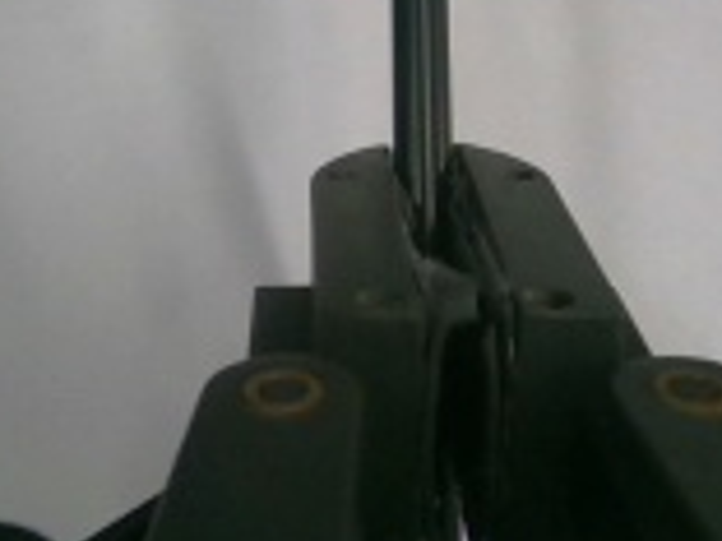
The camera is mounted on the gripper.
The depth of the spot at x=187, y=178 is 6.3 in.
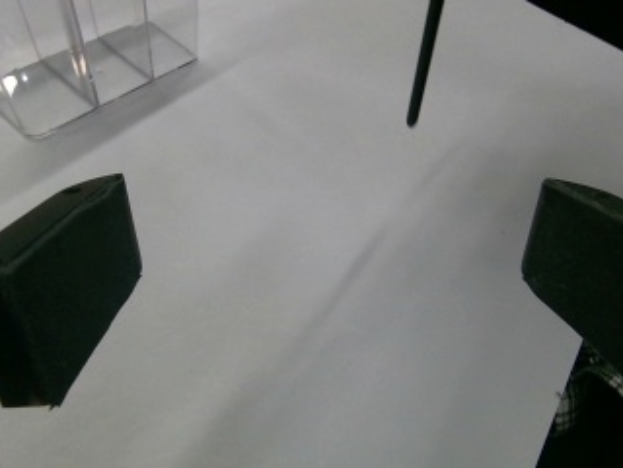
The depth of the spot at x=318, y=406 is 7.5 in.
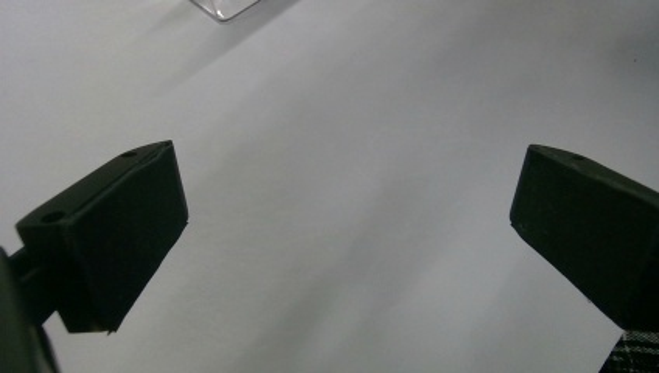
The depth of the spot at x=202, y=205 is 7.4 in.
